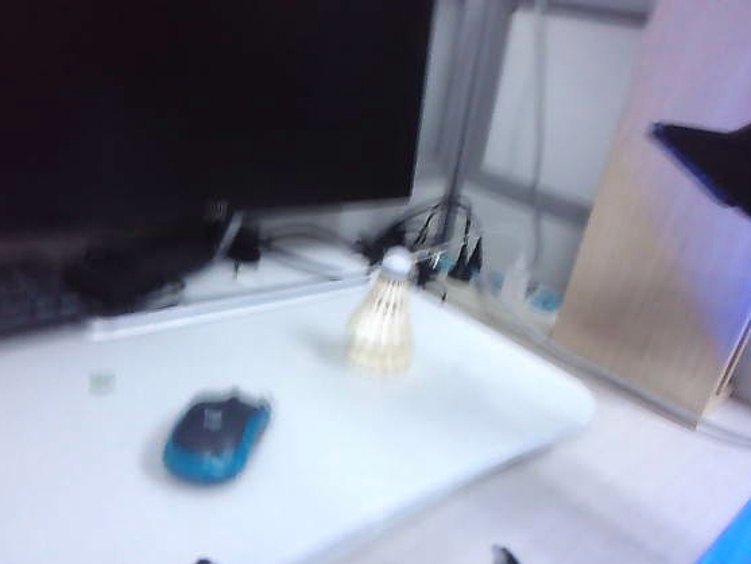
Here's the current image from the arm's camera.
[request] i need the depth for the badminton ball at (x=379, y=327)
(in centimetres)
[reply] The range from the camera to the badminton ball at (x=379, y=327) is 55.2 centimetres.
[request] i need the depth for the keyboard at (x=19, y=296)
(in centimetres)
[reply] The range from the camera to the keyboard at (x=19, y=296) is 52.5 centimetres.
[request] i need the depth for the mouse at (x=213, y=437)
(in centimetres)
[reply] The range from the camera to the mouse at (x=213, y=437) is 39.9 centimetres.
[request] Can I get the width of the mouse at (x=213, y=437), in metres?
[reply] The mouse at (x=213, y=437) has a width of 0.051 metres.
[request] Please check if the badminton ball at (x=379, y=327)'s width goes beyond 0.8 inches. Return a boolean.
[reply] true
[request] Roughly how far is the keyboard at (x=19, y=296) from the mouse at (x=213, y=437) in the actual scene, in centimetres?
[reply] The mouse at (x=213, y=437) lies at a distance from the keyboard at (x=19, y=296) of about 26.1 centimetres.
